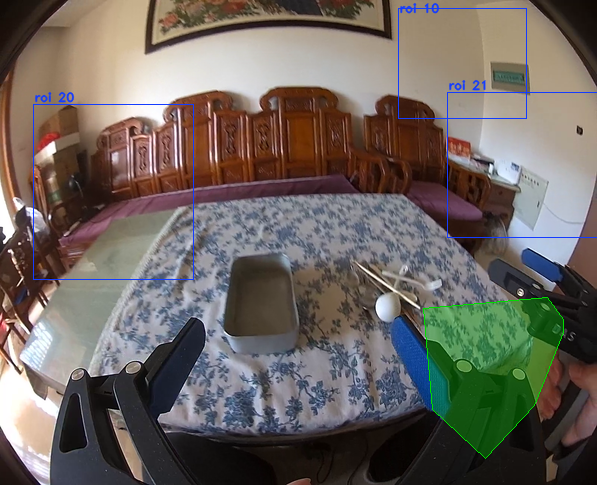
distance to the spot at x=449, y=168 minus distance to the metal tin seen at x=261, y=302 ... 38 inches
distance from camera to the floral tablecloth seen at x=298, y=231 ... 27 inches
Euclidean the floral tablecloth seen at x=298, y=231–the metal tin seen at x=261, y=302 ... 11 inches
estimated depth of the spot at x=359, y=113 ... 54 inches
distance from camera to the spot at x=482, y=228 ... 44 inches
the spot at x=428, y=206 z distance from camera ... 42 inches
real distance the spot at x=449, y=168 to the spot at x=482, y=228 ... 23 inches
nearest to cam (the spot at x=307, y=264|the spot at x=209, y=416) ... the spot at x=209, y=416
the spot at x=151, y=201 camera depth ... 51 inches
